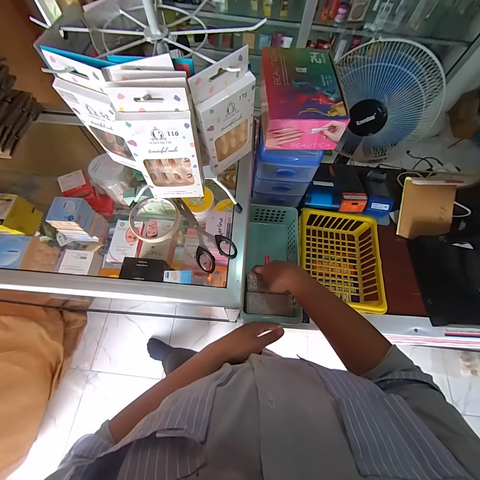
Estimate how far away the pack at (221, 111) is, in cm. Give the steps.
Edge pixels: (246, 45), (205, 177)
Physical size ≈ 16.4 cm
Size in pixels = √((246 - 205)² + (177 - 45)²) = 138 px
Focal length ≈ 230 px
Distance from the camera = focal length × physical size / size in pixels = 230 × 16.4 / 138 = 27.3 cm
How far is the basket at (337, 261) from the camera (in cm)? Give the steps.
Edge pixels: (356, 214), (356, 311)
Physical size ≈ 25.7 cm
Size in pixels = 311 - 214 = 97 px
Distance from the camera = focal length × physical size / size in pixels = 230 × 25.7 / 97 = 60.9 cm
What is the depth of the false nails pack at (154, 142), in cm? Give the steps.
Edge pixels: (146, 87), (171, 198)
Physical size ≈ 12.6 cm
Size in pixels = √((171 - 146)² + (198 - 87)²) = 114 px
Distance from the camera = focal length × physical size / size in pixels = 230 × 12.6 / 114 = 25.4 cm
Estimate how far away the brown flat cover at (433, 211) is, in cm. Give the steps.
Edge pixels: (396, 233), (462, 182)
Physical size ≈ 24.2 cm
Size in pixels = √((462 - 396)² + (233 - 182)²) = 83 px
Distance from the camera = focal length × physical size / size in pixels = 230 × 24.2 / 83 = 67.1 cm
